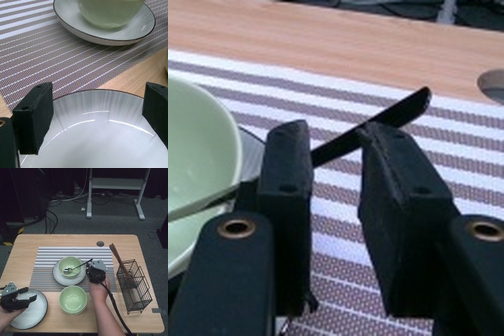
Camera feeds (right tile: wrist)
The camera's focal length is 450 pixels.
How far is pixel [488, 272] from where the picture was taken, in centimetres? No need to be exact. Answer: Its depth is about 6 centimetres.
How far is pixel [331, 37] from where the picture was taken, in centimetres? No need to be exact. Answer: Its depth is about 37 centimetres.
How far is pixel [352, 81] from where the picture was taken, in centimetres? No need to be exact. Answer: Its depth is about 32 centimetres.
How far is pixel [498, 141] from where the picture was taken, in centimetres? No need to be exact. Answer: Its depth is about 28 centimetres.
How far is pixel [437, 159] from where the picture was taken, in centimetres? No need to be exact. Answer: Its depth is about 27 centimetres.
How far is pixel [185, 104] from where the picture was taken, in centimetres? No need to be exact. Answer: Its depth is about 19 centimetres.
